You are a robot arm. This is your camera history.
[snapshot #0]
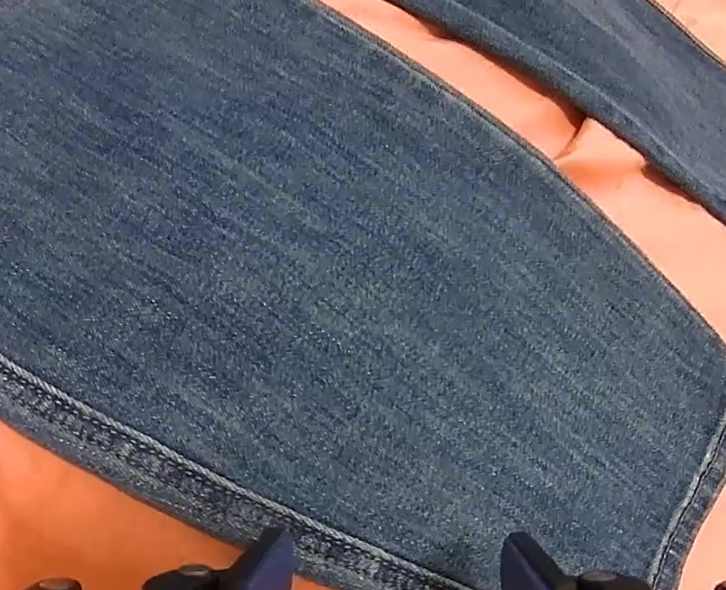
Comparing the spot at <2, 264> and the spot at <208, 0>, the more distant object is the spot at <208, 0>.
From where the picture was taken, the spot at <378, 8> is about 29.5 cm away.
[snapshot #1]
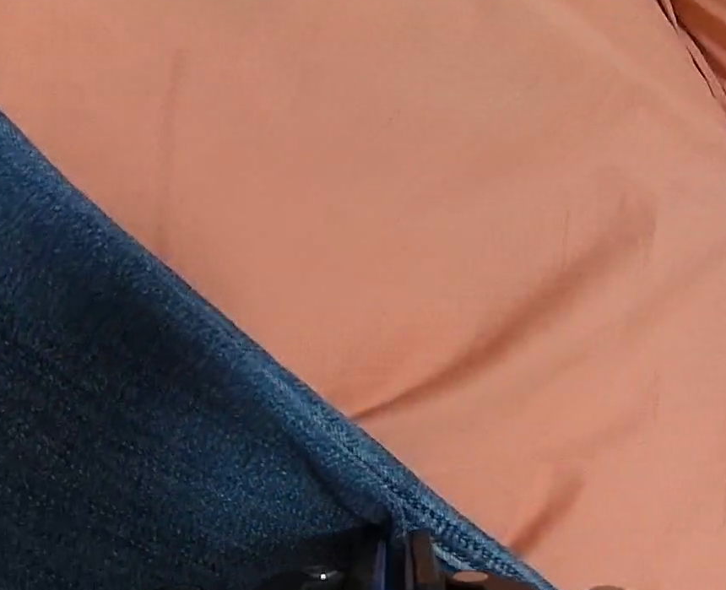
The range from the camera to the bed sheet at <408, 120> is 19.8 cm.
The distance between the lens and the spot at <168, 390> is 11.3 cm.
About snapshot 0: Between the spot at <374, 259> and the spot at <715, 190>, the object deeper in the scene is the spot at <715, 190>.
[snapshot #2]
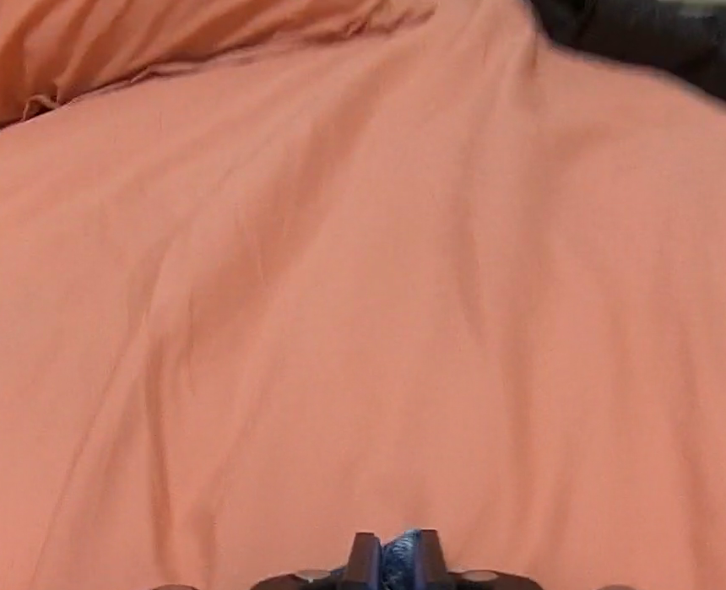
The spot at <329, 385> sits 22.7 cm from the camera.
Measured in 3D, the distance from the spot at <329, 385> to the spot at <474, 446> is 5.8 cm.
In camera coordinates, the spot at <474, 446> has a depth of 20.1 cm.
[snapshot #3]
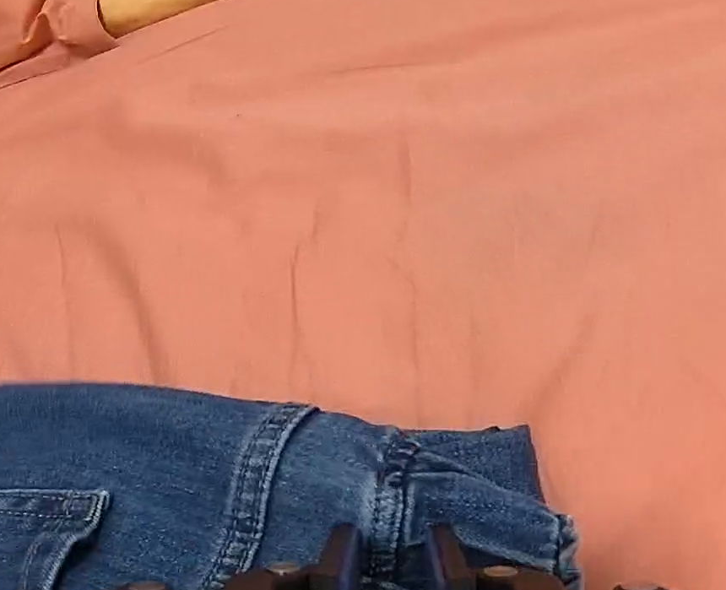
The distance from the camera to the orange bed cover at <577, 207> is 24.8 cm.
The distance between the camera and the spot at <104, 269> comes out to 28.8 cm.
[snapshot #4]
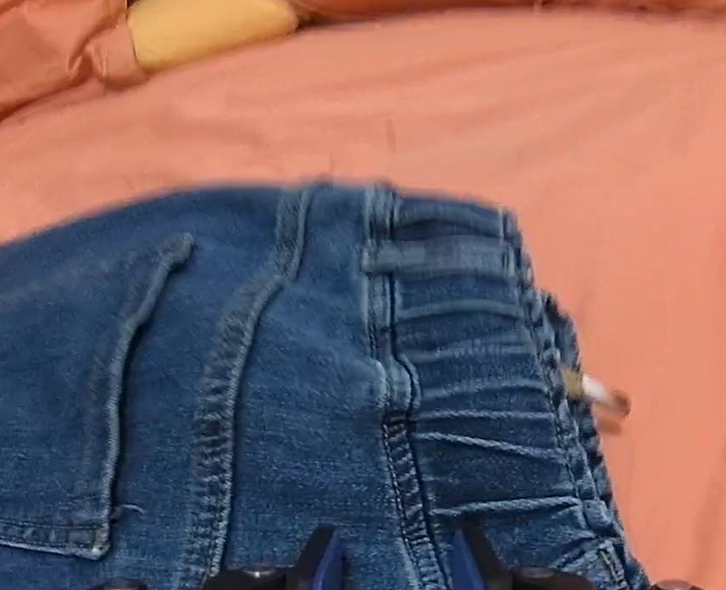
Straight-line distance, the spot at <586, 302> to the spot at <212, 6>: 60.0 cm.
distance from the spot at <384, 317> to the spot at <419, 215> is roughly 5.5 cm
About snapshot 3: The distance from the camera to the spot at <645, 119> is 27.8 cm.
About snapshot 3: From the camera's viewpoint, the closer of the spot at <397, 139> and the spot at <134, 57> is the spot at <397, 139>.
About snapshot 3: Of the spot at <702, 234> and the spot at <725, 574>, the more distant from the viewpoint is the spot at <702, 234>.
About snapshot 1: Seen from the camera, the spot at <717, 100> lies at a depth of 45.2 cm.
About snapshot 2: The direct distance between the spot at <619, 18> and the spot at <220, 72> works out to 31.0 cm.
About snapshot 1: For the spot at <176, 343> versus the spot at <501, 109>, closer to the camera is the spot at <176, 343>.
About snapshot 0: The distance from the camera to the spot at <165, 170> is 21.1 cm.
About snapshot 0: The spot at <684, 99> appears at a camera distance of 35.8 cm.
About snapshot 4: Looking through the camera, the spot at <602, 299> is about 27.0 cm away.
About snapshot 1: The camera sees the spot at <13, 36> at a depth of 12.6 cm.
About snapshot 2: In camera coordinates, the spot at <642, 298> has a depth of 24.6 cm.
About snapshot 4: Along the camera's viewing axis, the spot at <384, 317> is 19.6 cm out.
